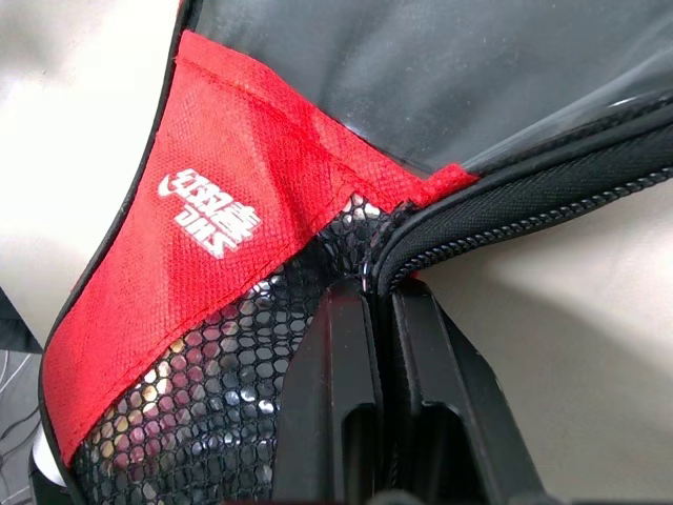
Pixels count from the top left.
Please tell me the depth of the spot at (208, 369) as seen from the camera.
Depth: 10.1 cm.

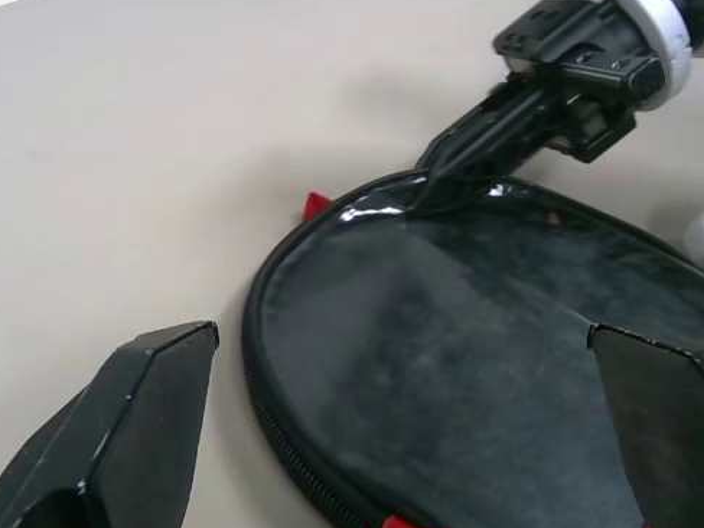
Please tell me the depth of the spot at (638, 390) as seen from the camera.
Depth: 8.7 cm.

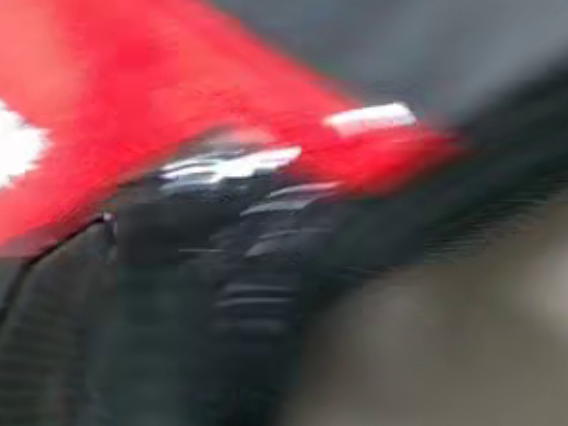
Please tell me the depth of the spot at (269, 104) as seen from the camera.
Depth: 13.1 cm.

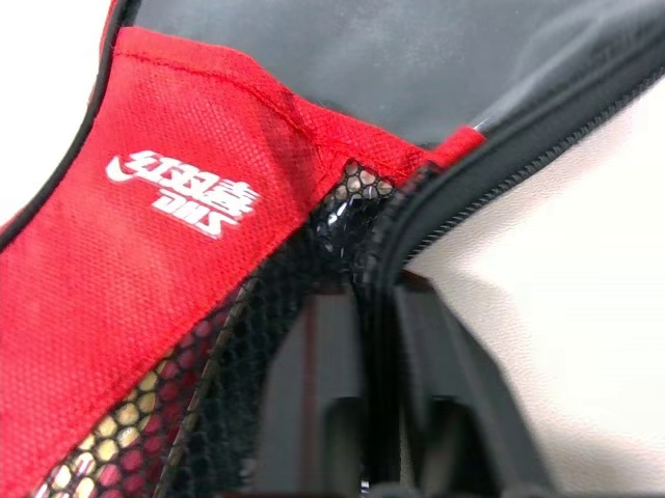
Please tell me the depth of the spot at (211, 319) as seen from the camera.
Depth: 8.3 cm.

